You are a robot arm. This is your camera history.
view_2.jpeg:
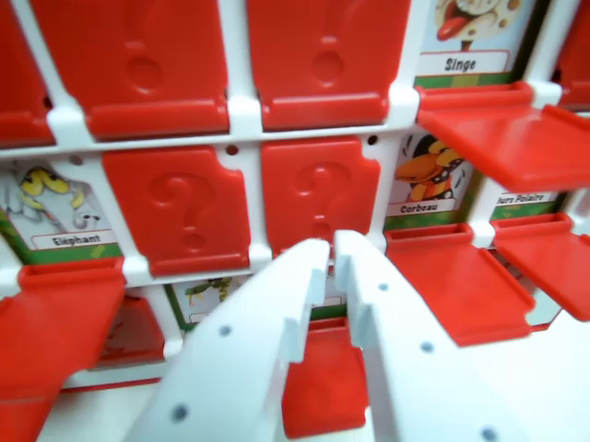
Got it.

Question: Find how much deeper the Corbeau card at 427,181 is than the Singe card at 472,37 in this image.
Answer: Subtracting the depth of the Singe card at 472,37 from that of the Corbeau card at 427,181 gives 2.2 centimeters.

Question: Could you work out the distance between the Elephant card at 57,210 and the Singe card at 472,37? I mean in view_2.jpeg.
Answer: Going straight from the Elephant card at 57,210 to the Singe card at 472,37 covers 10.1 centimeters.

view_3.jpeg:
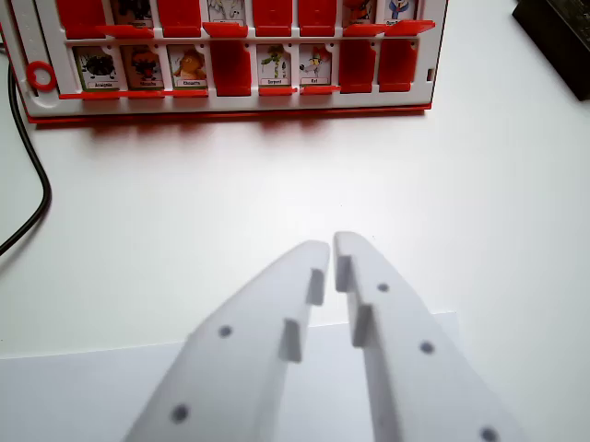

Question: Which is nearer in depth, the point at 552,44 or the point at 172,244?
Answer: Of the point at 172,244 and the point at 552,44, the one nearer the lens is the point at 172,244.

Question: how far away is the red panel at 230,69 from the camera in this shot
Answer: The red panel at 230,69 lies at roughly 23.4 centimeters from the camera.

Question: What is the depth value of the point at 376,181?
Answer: The point at 376,181 lies at roughly 24.5 centimeters from the camera.

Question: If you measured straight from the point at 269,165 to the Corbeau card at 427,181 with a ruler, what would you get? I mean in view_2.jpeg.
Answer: The estimated distance from the Corbeau card at 427,181 to the point at 269,165 is 4.5 centimeters.

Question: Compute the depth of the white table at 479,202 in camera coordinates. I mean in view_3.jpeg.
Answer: The scene depth at the white table at 479,202 is 24.4 centimeters.

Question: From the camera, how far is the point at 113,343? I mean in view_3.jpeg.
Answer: The point at 113,343 sits 18.8 centimeters from the camera.

